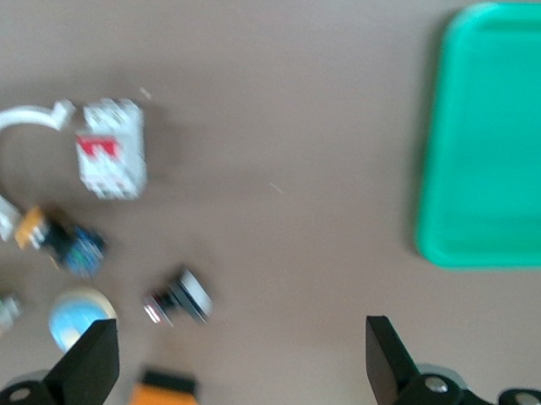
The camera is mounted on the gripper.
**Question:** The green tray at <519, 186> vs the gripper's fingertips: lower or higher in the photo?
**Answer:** higher

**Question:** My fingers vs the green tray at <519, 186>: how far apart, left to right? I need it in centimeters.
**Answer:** right: 28.3 centimeters

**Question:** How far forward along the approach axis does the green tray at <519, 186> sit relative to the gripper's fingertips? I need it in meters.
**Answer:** 0.287 meters

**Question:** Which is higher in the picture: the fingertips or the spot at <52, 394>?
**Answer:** the fingertips

